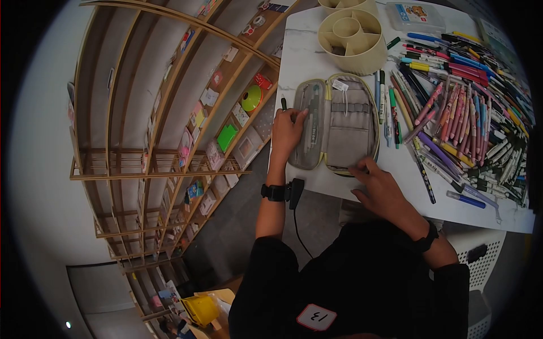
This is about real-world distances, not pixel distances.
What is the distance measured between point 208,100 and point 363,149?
30.49 inches

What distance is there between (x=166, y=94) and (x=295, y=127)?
603 millimetres

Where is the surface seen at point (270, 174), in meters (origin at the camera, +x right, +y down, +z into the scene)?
(-0.011, 0.013, 0.379)

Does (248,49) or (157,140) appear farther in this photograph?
(157,140)

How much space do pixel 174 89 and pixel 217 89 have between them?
0.255 metres

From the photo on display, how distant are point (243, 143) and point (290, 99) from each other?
1.071m

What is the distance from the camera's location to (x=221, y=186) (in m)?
1.633

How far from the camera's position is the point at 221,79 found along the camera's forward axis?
79.6 centimetres

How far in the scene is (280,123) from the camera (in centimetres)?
37.0

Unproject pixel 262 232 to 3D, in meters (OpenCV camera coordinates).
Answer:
(-0.028, 0.142, 0.372)

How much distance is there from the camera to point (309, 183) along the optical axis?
435 millimetres

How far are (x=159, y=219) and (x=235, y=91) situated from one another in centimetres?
159.4

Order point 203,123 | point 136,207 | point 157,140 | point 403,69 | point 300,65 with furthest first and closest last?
point 136,207, point 157,140, point 203,123, point 300,65, point 403,69

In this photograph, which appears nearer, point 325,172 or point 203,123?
point 325,172

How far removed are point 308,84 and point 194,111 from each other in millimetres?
817

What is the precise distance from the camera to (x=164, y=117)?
87.3 cm

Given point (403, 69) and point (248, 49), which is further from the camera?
point (248, 49)

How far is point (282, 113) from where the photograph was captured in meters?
0.379

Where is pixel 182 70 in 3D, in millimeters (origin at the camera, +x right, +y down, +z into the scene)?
(-491, -524, 716)

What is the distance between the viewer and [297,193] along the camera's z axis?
0.396m

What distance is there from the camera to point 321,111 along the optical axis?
0.371 metres

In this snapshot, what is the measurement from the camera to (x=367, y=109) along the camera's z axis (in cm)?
31.9

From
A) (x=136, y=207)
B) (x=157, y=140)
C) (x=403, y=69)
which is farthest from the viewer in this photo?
(x=136, y=207)
